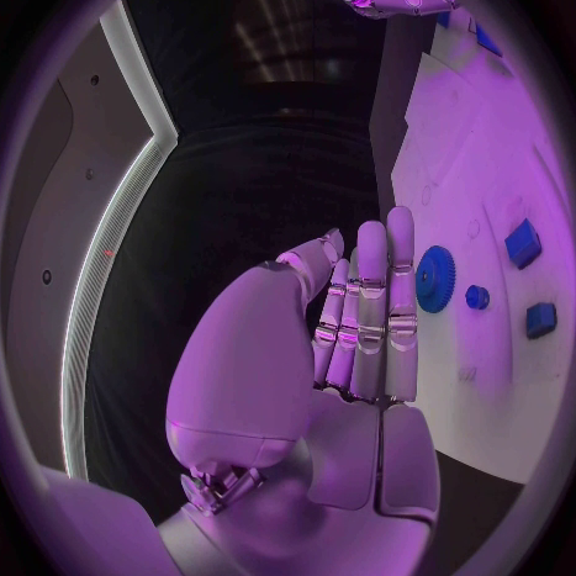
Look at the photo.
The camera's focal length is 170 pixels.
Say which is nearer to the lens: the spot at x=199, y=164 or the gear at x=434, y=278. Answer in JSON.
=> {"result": "gear at x=434, y=278"}
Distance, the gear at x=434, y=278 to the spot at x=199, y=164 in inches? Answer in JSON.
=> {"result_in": 50}
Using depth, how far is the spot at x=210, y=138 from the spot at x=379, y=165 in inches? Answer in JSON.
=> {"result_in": 48}
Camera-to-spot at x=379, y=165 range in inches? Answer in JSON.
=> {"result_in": 14}
